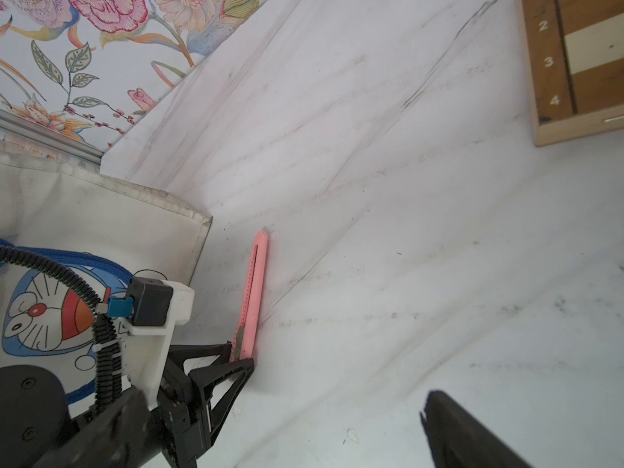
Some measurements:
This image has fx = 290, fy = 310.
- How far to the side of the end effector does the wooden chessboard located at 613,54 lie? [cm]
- Roughly 18.6 cm to the right.
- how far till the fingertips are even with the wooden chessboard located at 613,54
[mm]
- About 128 mm, forward only.
